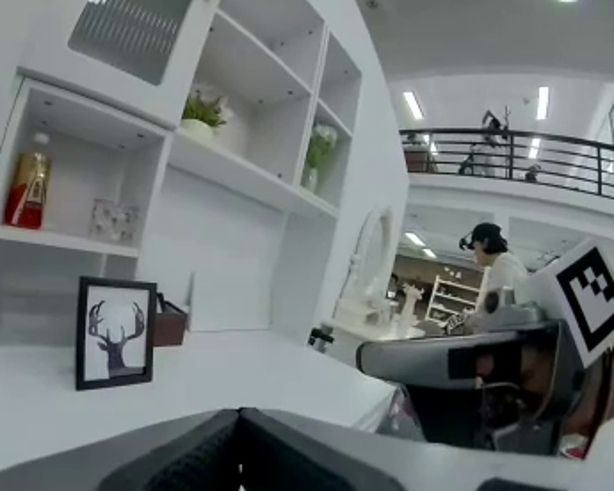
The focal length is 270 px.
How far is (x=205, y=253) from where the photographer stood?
0.851m

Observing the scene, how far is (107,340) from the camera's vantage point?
0.368m

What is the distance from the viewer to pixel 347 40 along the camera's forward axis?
4.638 ft

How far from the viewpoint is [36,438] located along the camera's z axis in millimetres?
178

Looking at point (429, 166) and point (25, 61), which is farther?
point (429, 166)

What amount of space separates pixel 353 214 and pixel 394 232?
30.48 inches

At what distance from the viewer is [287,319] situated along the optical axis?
3.522 feet

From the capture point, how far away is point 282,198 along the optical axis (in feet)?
2.986

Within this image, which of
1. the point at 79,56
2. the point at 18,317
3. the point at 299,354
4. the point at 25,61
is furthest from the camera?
the point at 299,354

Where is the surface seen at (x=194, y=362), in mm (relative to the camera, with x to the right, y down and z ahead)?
(-272, 295, 592)

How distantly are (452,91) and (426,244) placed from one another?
8.886ft

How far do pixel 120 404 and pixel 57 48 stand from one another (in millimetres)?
607

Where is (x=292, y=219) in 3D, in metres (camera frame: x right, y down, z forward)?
(-0.058, -0.110, 1.152)

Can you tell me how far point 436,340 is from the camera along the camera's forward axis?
165mm

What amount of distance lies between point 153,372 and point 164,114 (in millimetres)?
532

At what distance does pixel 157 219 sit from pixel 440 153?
465.5 cm

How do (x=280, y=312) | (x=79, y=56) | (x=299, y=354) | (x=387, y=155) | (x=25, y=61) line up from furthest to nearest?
(x=387, y=155), (x=280, y=312), (x=299, y=354), (x=79, y=56), (x=25, y=61)

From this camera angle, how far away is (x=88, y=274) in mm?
537

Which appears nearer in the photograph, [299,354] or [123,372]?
[123,372]

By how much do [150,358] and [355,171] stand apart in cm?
149.5

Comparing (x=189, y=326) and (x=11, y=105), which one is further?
(x=189, y=326)

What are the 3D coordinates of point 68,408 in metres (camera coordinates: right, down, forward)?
(-0.351, 0.250, 0.258)

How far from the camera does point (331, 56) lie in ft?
3.232
